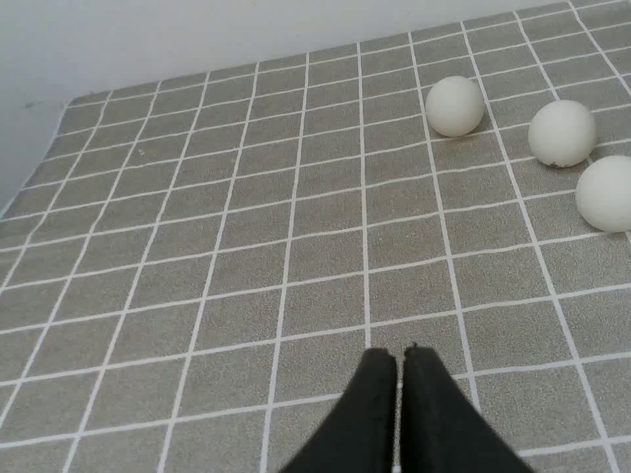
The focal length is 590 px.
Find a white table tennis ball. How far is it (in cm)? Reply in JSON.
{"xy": [562, 127], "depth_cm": 35.0}
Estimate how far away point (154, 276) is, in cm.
36.5
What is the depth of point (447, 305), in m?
0.31
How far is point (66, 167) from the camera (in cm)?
48.0
